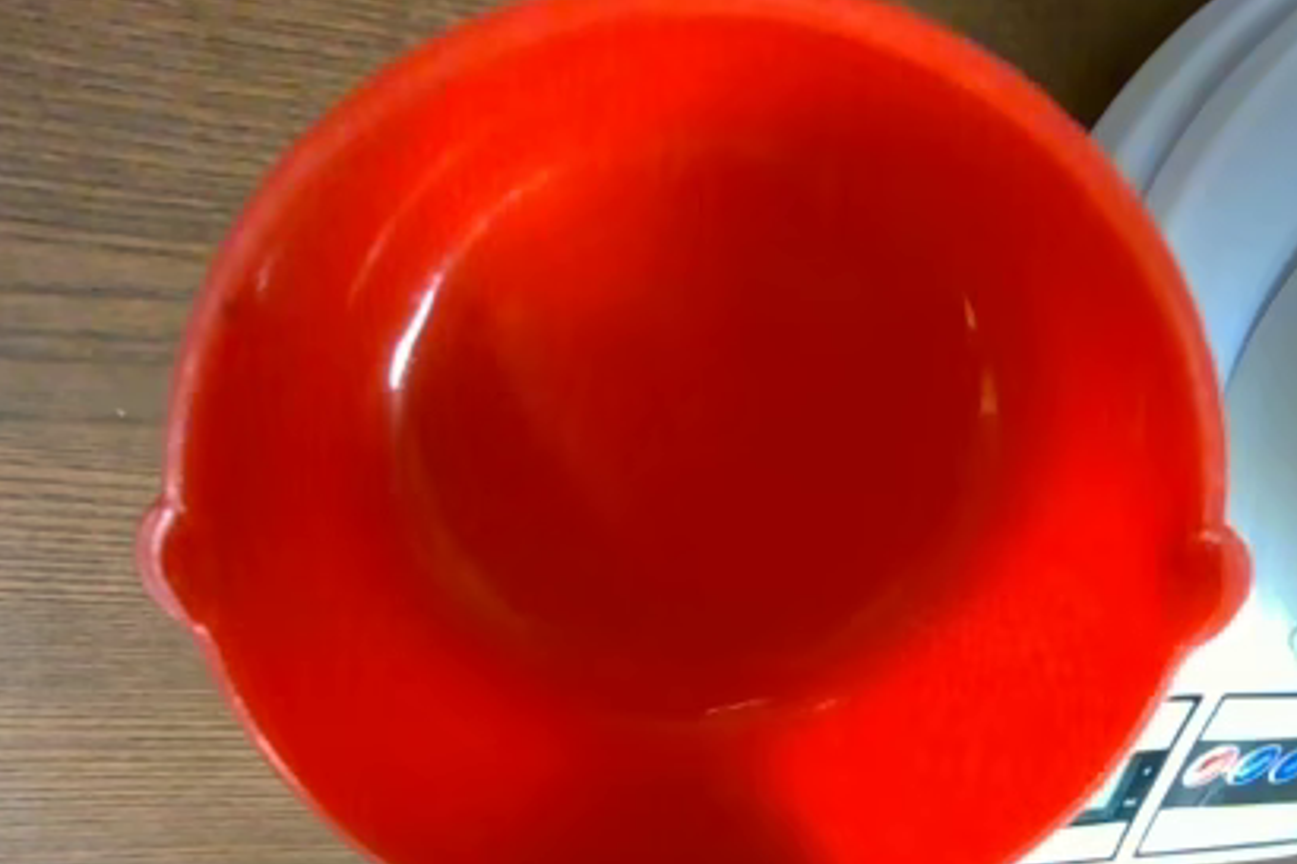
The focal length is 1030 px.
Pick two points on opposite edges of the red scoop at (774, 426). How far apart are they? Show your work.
True size ≈ 7.5 cm
Endpoints: (326, 812), (1093, 152)
Size in the image = √((1093 - 326)² + (812 - 152)²) = 1012 px
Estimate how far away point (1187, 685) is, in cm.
24.4
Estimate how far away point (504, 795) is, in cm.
9.1
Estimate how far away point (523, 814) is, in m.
0.090
